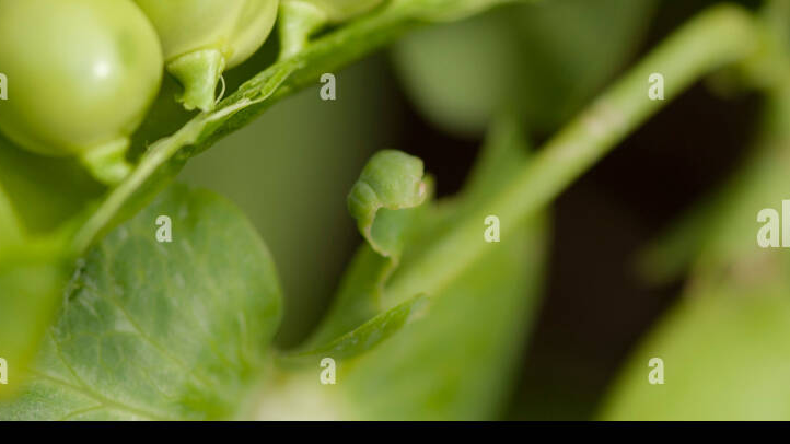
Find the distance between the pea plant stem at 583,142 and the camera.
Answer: From where the picture was taken, the pea plant stem at 583,142 is about 11.0 centimeters away.
